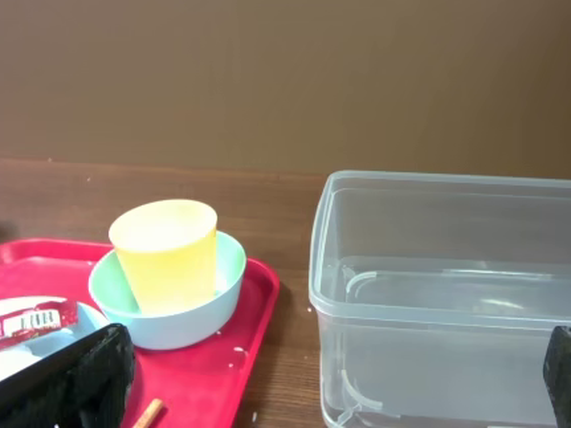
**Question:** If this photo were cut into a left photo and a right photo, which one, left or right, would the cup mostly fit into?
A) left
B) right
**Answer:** A

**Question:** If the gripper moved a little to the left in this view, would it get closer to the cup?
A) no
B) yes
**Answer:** B

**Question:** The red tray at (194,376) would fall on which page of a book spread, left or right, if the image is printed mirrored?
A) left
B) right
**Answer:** B

